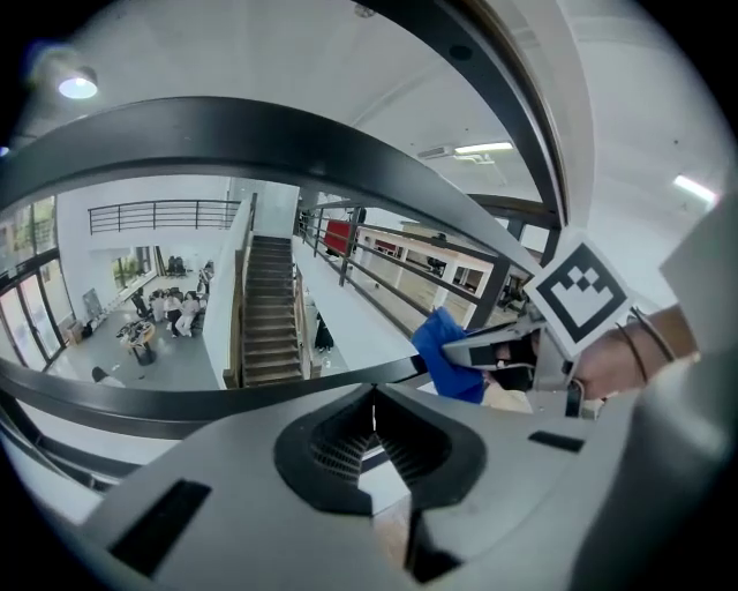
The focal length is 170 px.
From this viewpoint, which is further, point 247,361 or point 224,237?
point 224,237

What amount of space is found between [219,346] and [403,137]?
19.690ft

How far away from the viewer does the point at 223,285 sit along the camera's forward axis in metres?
2.30

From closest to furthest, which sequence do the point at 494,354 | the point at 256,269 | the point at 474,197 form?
the point at 494,354, the point at 474,197, the point at 256,269

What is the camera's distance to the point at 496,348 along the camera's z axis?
0.500 ft

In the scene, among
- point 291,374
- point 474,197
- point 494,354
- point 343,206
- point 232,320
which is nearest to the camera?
point 494,354

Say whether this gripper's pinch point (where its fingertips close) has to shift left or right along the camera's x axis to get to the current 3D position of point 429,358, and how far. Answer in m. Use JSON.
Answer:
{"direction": "right", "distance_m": 0.067}

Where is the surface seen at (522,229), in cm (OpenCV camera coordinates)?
(55.6, -25.1, 49.8)

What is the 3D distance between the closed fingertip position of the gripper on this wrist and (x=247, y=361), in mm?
4131

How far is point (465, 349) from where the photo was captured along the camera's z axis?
180 millimetres

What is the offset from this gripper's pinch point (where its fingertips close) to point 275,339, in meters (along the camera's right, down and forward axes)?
(-2.197, 0.917, 3.465)

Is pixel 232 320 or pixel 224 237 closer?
pixel 232 320

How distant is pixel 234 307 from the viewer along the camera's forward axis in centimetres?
297.5

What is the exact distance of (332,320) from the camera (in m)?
1.81

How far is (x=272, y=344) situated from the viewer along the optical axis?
3.49 m

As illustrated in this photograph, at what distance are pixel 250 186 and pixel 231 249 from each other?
4506 mm

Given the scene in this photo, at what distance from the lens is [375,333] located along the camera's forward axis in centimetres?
121.6

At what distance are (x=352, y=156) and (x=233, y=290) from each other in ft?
12.86

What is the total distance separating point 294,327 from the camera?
3934 mm

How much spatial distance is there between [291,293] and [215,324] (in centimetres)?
245.8

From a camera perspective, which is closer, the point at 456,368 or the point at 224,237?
the point at 456,368

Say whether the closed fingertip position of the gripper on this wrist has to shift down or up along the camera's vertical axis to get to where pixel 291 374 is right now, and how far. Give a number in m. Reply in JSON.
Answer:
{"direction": "down", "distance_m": 1.618}

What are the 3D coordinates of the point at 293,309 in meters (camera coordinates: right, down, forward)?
(-1.969, 0.324, 4.137)

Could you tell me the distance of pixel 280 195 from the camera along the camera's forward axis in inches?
230.43

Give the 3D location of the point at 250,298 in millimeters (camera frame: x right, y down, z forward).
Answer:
(-2942, 33, 3728)

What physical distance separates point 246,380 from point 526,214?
172.02 inches

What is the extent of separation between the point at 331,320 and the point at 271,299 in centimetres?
299.7
